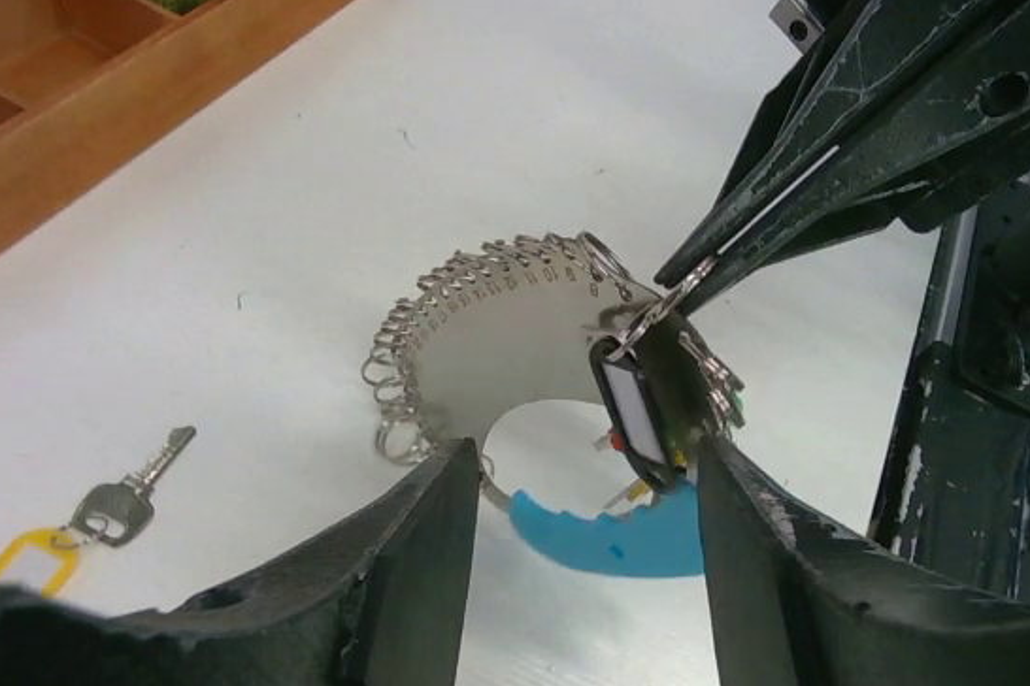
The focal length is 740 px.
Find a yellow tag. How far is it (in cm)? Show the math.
Position in the image: (42, 556)
Edge pixels: (4, 551), (76, 567)
Size in the image = √((76 - 4)² + (567 - 551)²) = 74 px
True size ≈ 2.5 cm
Distance = focal length × true size / size in the image = 740 × 2.5 / 74 = 25.0 cm
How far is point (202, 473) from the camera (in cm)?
28.8
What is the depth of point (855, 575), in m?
0.079
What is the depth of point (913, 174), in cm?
18.4
